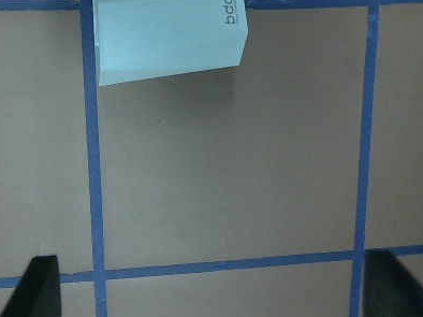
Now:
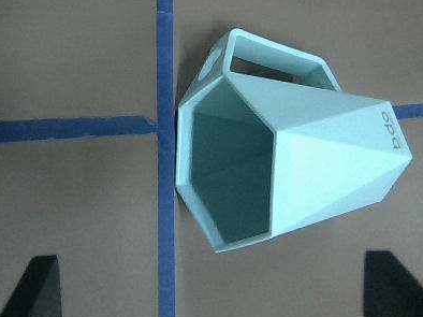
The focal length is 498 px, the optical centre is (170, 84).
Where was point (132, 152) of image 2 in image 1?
[61, 21]
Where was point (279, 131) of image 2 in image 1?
[99, 4]
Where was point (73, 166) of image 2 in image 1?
[21, 27]
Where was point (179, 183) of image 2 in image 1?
[95, 44]
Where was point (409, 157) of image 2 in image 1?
[245, 31]
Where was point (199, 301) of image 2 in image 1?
[115, 124]
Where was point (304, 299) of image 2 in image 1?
[206, 138]
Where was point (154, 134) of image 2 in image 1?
[77, 11]
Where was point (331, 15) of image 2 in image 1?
out of view
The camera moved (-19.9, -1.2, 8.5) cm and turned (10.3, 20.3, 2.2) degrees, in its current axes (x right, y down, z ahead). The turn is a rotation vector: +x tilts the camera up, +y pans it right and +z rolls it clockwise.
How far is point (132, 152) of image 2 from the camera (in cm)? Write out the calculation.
In image 1: (61, 21)
Lens distortion: small
With the camera's turn undone = (61, 21) rotated by (-10.3, -20.3, -2.2) degrees = (-149, 118)
Parallax in x = -149 - 132 = -281 px
Pixels from centre = -149 - 170 = -319 px
Depth = (focal length · move right - pixels from centre · move ahead) / parallax = (498 · (-19.9) - (-319) · 8.5) / (-281) = (-9910.2 - (-2711.5)) / (-281) = -7198.7 / (-281) = 25.6 cm
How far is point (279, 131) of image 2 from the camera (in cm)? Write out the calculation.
In image 1: (99, 4)
Lens distortion: small
With the camera's turn undone = (99, 4) rotated by (-10.3, -20.3, -2.2) degrees = (-99, 98)
Parallax in x = -99 - 279 = -378 px
Pixels from centre = -99 - 170 = -269 px
Depth = (focal length · move right - pixels from centre · move ahead) / parallax = (498 · (-19.9) - (-269) · 8.5) / (-378) = (-9910.2 - (-2286.5)) / (-378) = -7623.7 / (-378) = 20.2 cm
